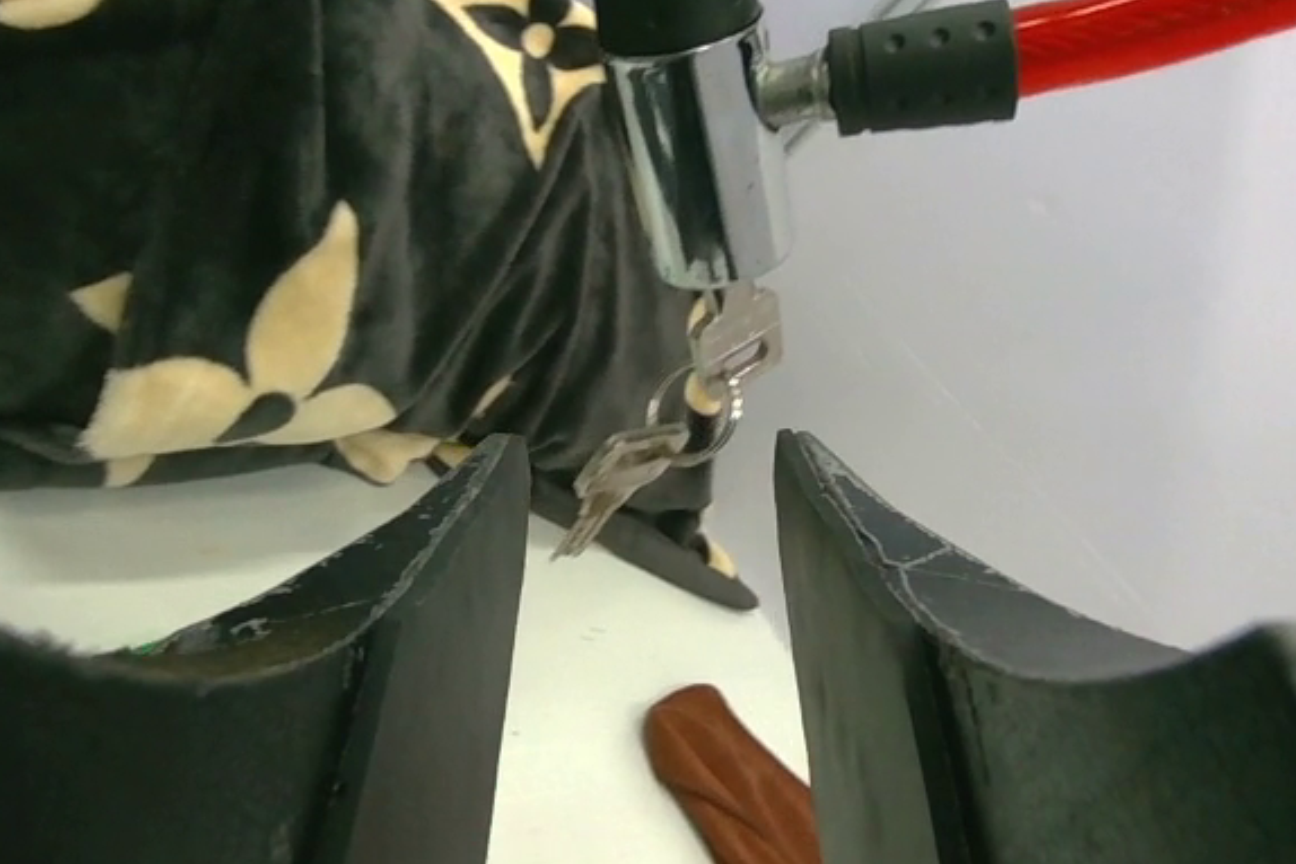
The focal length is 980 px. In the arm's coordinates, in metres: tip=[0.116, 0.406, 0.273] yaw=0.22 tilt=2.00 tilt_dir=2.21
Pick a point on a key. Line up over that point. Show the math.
Key: at (635, 454)
Going straight down, the gripper lands at: (650, 449)
Gap right in the image ~ 0.003 m
Gap up in the image ~ 0.016 m
Image right, in the arm's axes = (cos(yaw), sin(yaw)) = (cos(0.22), sin(0.22)) = (0.976, 0.218)
Image up, in the arm's axes = (-sin(yaw), cos(yaw)) = (-0.218, 0.976)
Move = gap right * image right + gap up * image up = 0.003 * (0.976, 0.218) + 0.016 * (-0.218, 0.976) = (-0.001, 0.016) m
New position = tip + move = (0.116, 0.406) + (-0.001, 0.016) = (0.115, 0.422) m
Length of the move = sqrt((-0.001)**2 + 0.016**2) = 0.016 m
Lined up before moving (within 0.02 m)? 0.016 < 0.02, so yes
